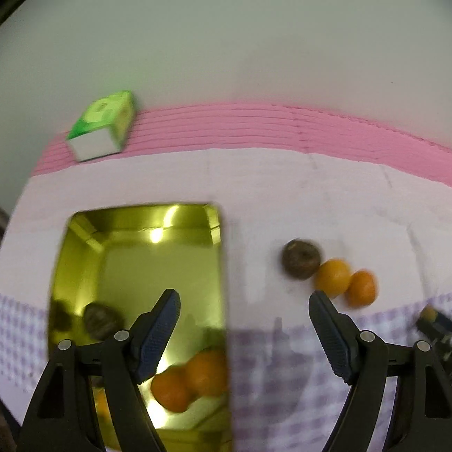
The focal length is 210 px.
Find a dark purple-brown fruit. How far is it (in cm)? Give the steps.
Pixel: (301, 258)
Opposite edges: (281, 254), (320, 264)
Apparent span = √((320 - 281)² + (264 - 254)²) = 40 px
Actual span ≈ 4.0 cm
Depth = focal length × actual span / apparent span = 210 × 4.0 / 40 = 21.0 cm
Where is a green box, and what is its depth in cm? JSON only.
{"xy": [98, 134], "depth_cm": 24.5}
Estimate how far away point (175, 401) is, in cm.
12.5
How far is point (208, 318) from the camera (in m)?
0.190
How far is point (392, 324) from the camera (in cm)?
18.9
